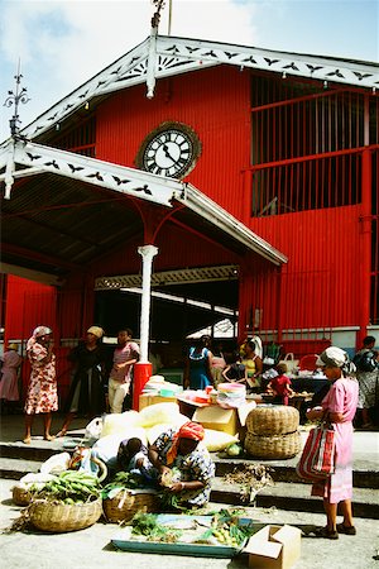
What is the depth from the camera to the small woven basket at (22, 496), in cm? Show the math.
Opposite edges: (21, 486), (21, 506)
True span across the line of sight ≈ 20.2 cm
Span in pixels = 506 − 486 = 20 px
Focal length ≈ 620 px
Depth = focal length × true span / span in pixels = 620 × 20.2 / 20 = 626.2 cm
